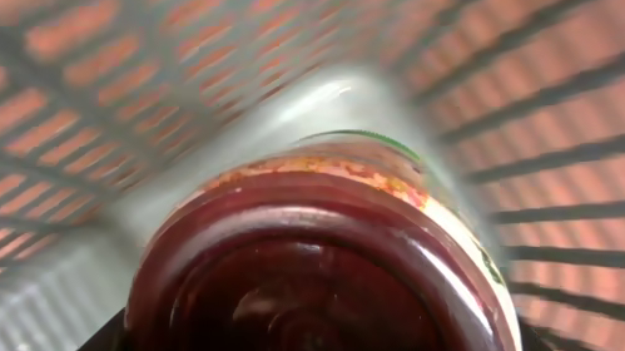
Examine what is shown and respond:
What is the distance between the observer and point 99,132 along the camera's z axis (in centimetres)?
18.4

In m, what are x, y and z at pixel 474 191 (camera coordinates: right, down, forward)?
(0.122, 0.012, 0.312)

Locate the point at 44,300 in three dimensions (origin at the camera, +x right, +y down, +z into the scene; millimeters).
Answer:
(-185, 86, 273)

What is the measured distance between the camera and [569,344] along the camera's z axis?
24.3cm

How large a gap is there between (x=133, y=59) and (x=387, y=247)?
0.131m

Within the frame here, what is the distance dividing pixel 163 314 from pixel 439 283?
0.048 m

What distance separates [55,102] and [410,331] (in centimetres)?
14.5

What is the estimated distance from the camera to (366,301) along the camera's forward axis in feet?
0.227

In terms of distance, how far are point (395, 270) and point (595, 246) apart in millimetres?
234

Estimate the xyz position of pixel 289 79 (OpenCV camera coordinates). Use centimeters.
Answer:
(-1.6, -6.8, 28.6)

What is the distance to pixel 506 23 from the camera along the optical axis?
20.3 cm

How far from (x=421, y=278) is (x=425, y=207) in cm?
1.2

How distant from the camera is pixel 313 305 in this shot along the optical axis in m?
0.071

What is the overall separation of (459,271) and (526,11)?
0.172 m

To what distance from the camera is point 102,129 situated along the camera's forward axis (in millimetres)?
185

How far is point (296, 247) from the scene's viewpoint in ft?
0.226

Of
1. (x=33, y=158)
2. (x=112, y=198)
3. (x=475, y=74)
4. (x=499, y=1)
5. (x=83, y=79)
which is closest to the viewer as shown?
(x=83, y=79)

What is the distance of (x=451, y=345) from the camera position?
6.7 cm

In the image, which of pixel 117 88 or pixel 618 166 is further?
pixel 618 166

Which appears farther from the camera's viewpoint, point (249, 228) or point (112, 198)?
point (112, 198)

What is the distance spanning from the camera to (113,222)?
28.1cm

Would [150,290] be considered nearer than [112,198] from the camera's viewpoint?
Yes

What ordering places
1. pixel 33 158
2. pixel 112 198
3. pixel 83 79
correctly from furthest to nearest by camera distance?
1. pixel 112 198
2. pixel 33 158
3. pixel 83 79
